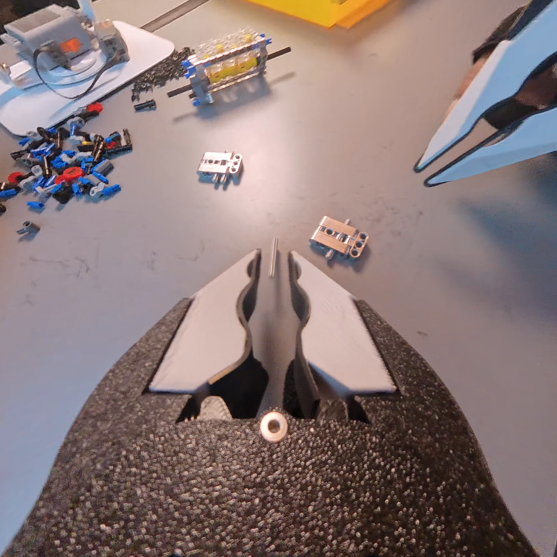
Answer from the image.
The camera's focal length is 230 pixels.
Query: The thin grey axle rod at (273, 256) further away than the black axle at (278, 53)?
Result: no
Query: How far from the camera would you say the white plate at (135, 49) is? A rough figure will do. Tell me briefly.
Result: 32 centimetres, roughly.
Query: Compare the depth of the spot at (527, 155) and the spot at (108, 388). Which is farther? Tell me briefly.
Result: Probably the spot at (527, 155).
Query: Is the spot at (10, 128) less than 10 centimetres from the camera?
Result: no
